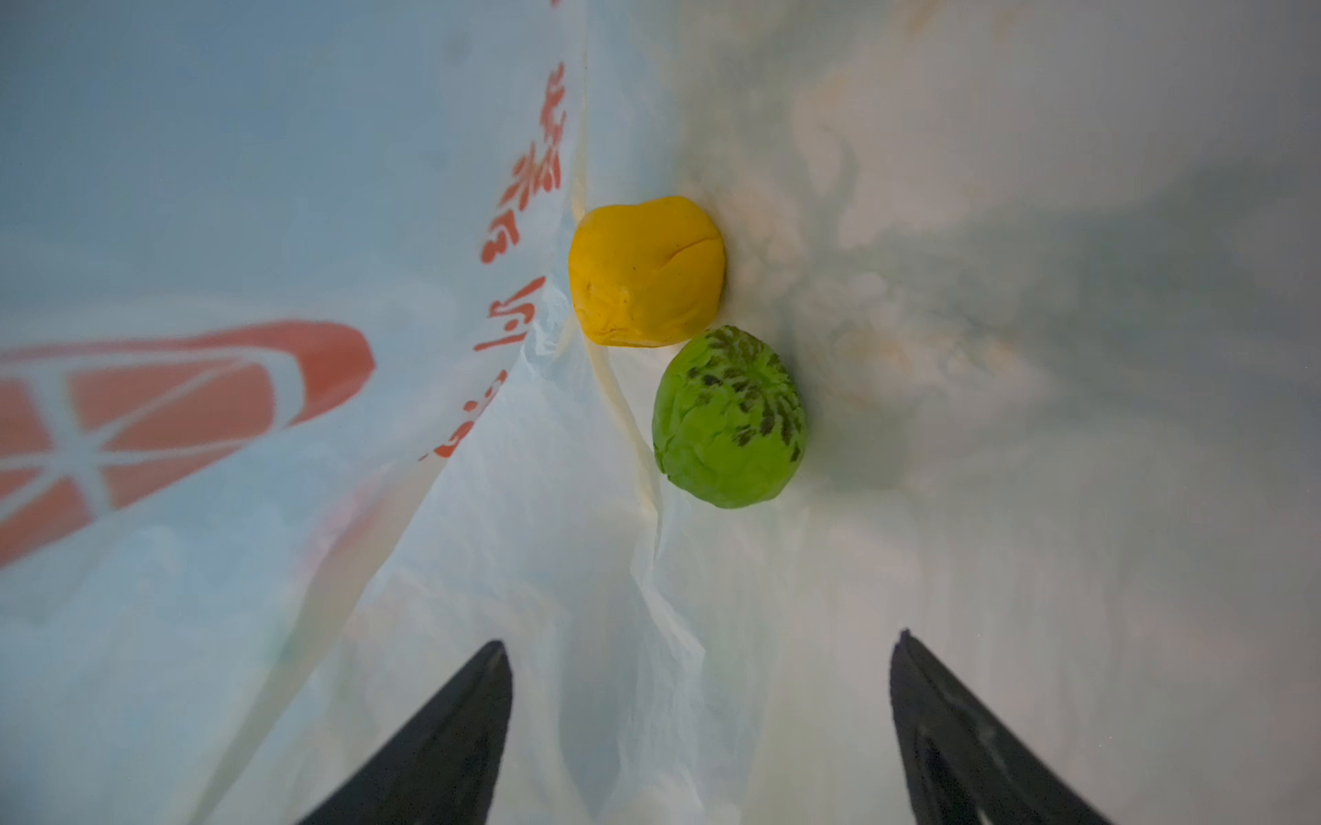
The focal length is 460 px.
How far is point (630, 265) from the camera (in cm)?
21.1
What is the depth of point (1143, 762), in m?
0.13
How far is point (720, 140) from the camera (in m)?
0.21
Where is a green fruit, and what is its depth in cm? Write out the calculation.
Position in the image: (726, 419)
Opposite edges: (690, 492), (770, 349)
Size in pixels = √((770 - 690)² + (492 - 349)²) = 164 px
Actual size ≈ 6.6 cm
Distance from the camera = focal length × actual size / size in pixels = 460 × 6.6 / 164 = 18.5 cm
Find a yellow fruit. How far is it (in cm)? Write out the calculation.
Position in the image: (649, 250)
Opposite edges: (570, 285), (725, 262)
Size in pixels = √((725 - 570)² + (285 - 262)²) = 157 px
Actual size ≈ 7.7 cm
Distance from the camera = focal length × actual size / size in pixels = 460 × 7.7 / 157 = 22.6 cm
